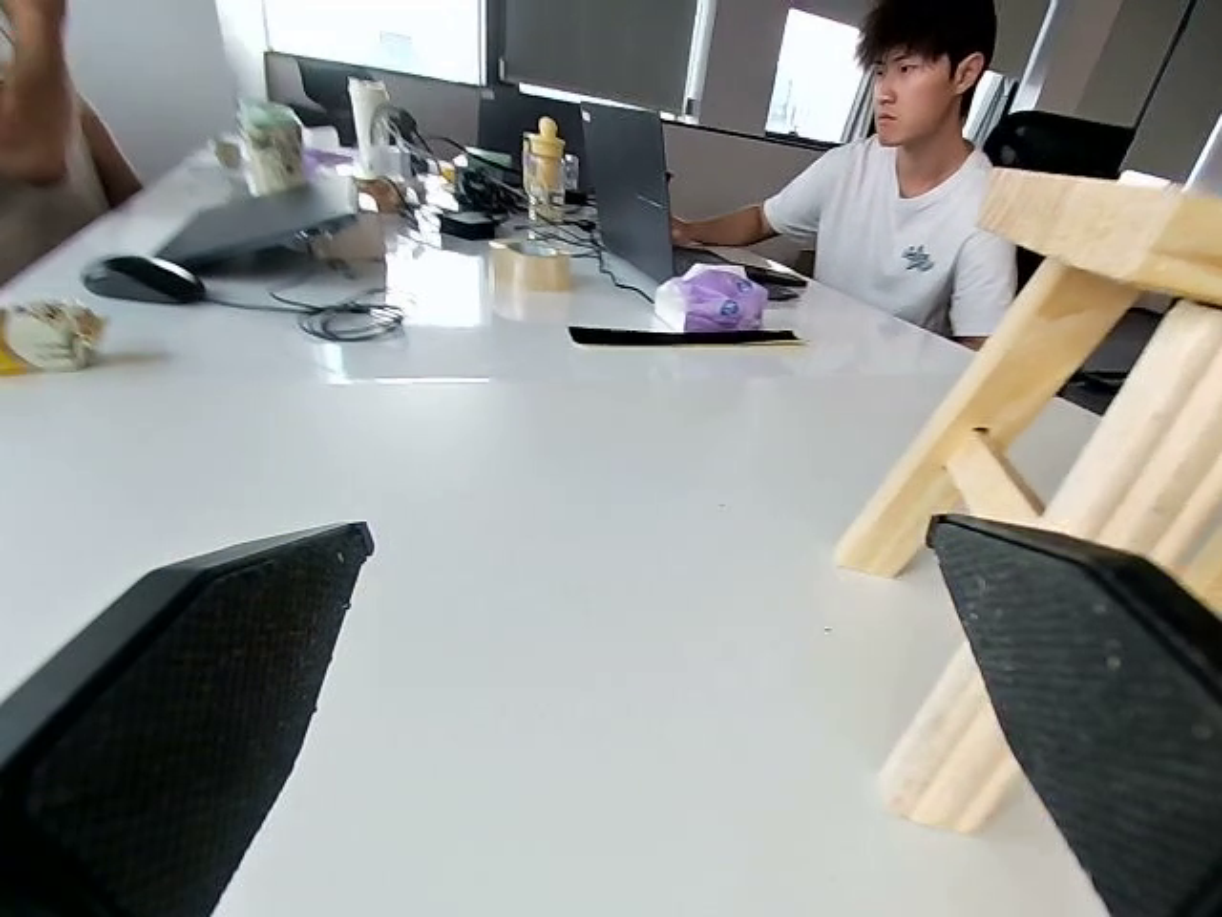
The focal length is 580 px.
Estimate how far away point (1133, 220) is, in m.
0.156
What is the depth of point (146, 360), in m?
0.475
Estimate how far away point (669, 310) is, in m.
0.744
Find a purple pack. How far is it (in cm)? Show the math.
Position in the image: (711, 300)
Opposite edges: (653, 298), (766, 298)
Span in pixels = 766 - 653 = 113 px
Physical span ≈ 14.5 cm
Distance = focal length · physical span / span in pixels = 580 · 14.5 / 113 = 74.4 cm
